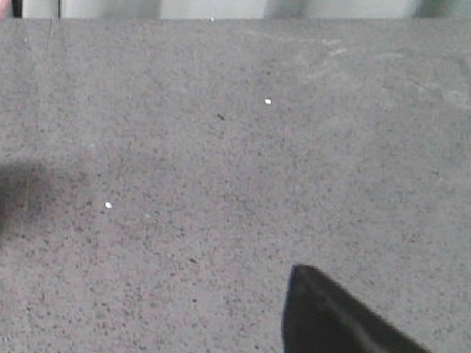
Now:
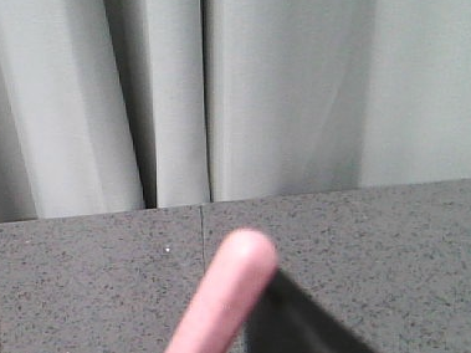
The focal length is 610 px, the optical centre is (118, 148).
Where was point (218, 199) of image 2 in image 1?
[63, 15]
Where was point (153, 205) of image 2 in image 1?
[19, 14]
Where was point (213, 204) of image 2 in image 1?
[59, 19]
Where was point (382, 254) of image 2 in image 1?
[153, 51]
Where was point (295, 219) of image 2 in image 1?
[109, 30]
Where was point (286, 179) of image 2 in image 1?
[110, 8]
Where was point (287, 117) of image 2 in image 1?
out of view
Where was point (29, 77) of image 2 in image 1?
out of view
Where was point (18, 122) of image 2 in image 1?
out of view
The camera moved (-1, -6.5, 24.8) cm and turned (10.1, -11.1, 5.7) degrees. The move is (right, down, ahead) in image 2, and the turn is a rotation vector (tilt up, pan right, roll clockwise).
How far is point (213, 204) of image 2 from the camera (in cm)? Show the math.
In image 1: (59, 19)
Lens distortion: small
With the camera's turn undone = (59, 19) rotated by (-10.1, 11.1, -5.7) degrees = (171, 129)
Shift in y = 129 - 204 = -75 px
Pixels from centre = 129 - 148 = -19 px
Depth = (focal length × move down - pixels from centre × move ahead) / shift = (610 × (-6.5) - (-19) × 24.8) / (-75) = (-3965 - (-471.2)) / (-75) = -3493.8 / (-75) = 46.6 cm
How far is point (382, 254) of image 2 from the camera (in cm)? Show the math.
In image 1: (153, 51)
Lens distortion: small
With the camera's turn undone = (153, 51) rotated by (-10.1, 11.1, -5.7) degrees = (269, 149)
Shift in x = 269 - 382 = -113 px
Pixels from centre = 269 - 118 = 151 px
Depth = (focal length × move right - pixels from centre × move ahead) / shift = (610 × (-1) - 151 × 24.8) / (-113) = (-610 - 3744.8) / (-113) = -4354.8 / (-113) = 38.5 cm
